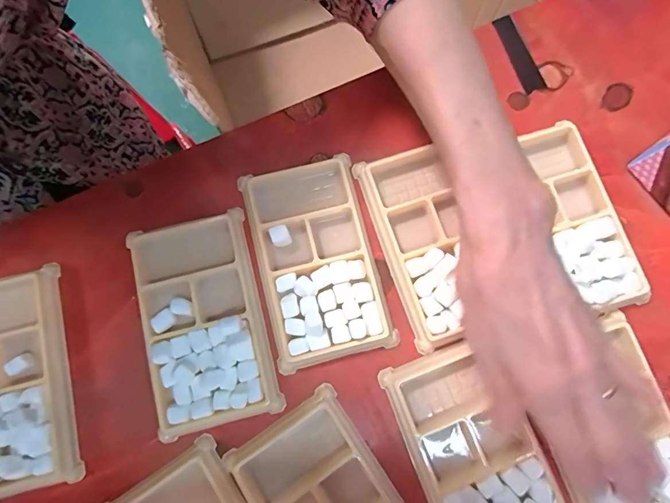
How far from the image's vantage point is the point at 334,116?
293mm

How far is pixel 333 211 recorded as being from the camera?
0.271m

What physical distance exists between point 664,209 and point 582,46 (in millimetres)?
140

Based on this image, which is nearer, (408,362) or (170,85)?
(408,362)

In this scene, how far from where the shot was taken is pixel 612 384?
206 mm

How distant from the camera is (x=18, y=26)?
26.0cm

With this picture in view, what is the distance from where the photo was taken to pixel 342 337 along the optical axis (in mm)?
253

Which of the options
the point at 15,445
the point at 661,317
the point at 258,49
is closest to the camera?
the point at 15,445

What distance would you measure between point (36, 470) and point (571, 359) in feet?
1.007

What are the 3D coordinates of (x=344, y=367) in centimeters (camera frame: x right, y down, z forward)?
(0.6, 7.6, 25.8)

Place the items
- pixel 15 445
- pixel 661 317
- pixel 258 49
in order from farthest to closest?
1. pixel 258 49
2. pixel 661 317
3. pixel 15 445

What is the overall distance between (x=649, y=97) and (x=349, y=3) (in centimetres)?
24.2

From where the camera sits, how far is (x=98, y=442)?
0.248 metres

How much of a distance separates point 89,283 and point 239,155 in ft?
0.440

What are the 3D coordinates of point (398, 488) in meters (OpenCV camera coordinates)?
(0.040, 0.148, 0.245)

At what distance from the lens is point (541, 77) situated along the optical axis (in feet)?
0.999

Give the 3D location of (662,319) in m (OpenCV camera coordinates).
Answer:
(0.224, 0.047, 0.269)

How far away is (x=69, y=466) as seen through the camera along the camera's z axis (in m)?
0.238

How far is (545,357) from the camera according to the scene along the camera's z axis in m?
0.190

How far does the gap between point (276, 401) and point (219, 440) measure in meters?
0.044

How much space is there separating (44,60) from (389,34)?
328 mm

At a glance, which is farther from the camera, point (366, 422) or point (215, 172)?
point (215, 172)

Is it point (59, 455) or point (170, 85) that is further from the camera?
point (170, 85)
